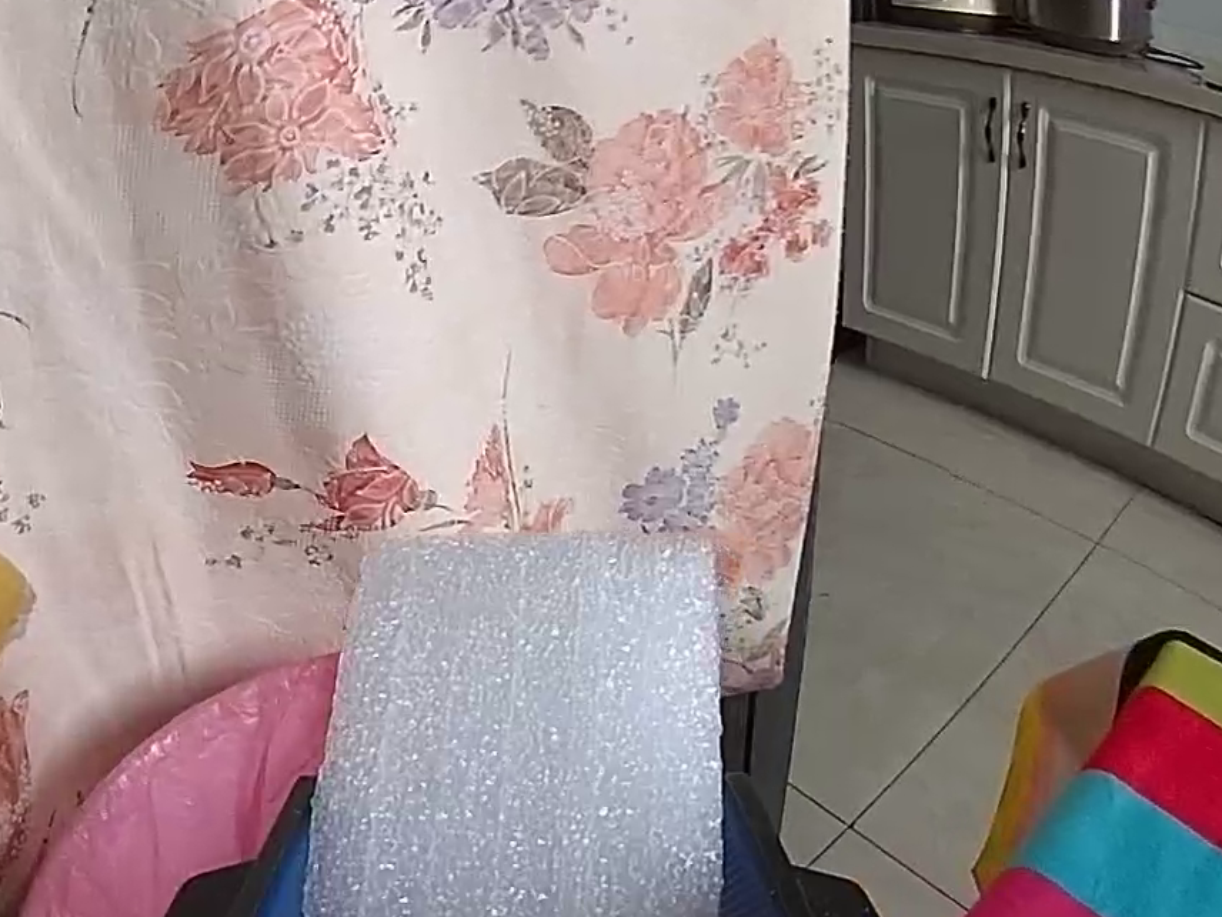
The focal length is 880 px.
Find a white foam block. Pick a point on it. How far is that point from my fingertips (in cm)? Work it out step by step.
Where the fingertips would meet: at (527, 826), depth ≈ 12.9 cm
White foam block: at (518, 792), depth ≈ 10.4 cm
Forward = object depth − fingertip depth = 10.4 − 12.9 = -2.5 cm
Right of the fingertips ≈ -0.1 cm
Down from the fingertips ≈ -1.1 cm
Straight-line distance = √(forward² + right² + down²) = √((-2.5)² + (-0.1)² + (-1.1)²) = 2.7 cm
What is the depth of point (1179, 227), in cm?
109.9
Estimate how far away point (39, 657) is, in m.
0.32
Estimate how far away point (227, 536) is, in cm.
34.6
